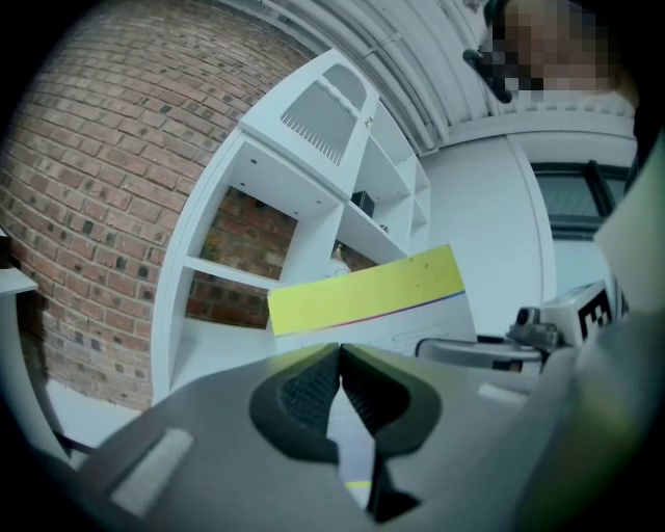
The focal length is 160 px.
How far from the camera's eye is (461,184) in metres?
1.072

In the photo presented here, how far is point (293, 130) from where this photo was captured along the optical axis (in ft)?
0.909

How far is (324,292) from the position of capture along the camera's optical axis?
0.468 feet

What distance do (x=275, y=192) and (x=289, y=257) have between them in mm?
206

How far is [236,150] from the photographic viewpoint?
0.707ft

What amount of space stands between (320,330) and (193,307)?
0.520 m

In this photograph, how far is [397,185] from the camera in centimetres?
68.0

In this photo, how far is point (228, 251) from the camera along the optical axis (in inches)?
18.42

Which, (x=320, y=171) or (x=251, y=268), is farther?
(x=251, y=268)

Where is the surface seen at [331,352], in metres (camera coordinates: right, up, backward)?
(-0.003, -0.060, -0.098)

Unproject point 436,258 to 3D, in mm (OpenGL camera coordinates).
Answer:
(95, 6, -133)

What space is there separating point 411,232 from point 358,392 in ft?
3.375

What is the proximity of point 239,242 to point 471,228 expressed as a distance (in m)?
1.455

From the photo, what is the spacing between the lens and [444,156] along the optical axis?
1.243 metres

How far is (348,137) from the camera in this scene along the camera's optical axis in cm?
38.7

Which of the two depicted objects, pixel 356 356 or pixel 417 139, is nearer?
pixel 356 356
